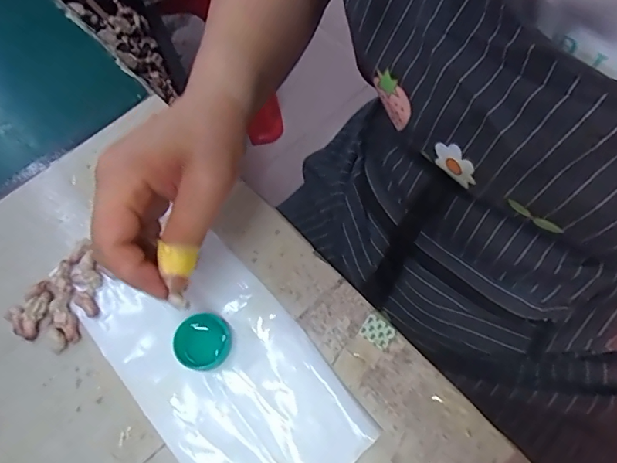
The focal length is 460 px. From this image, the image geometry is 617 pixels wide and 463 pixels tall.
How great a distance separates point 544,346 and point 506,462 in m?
0.153

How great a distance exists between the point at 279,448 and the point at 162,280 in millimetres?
113

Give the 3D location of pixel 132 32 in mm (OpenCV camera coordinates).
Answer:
(-250, -283, 655)

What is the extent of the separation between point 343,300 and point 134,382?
0.134 m

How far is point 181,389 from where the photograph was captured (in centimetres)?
27.2

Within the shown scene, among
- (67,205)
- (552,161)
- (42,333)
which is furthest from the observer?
(67,205)

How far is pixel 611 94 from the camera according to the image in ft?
0.587

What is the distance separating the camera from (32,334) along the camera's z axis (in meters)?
0.288

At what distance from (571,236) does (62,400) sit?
1.016 feet

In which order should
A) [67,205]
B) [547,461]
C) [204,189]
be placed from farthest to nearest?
1. [547,461]
2. [67,205]
3. [204,189]

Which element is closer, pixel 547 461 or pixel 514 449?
pixel 514 449

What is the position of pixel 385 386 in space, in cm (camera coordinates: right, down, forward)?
(4.5, 9.0, 26.8)

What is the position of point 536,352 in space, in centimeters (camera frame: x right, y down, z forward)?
(18.6, 9.9, 37.4)

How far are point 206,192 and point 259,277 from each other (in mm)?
74

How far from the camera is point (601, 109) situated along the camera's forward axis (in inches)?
7.30

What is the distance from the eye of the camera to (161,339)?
11.24 inches

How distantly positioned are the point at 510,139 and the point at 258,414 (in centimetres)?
20.2

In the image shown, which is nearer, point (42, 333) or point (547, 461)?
point (42, 333)

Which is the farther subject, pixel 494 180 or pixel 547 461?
pixel 547 461

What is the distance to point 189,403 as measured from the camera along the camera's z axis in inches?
10.58

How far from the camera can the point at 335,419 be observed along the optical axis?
255 mm

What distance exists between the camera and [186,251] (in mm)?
248

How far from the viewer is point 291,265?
29.9 centimetres
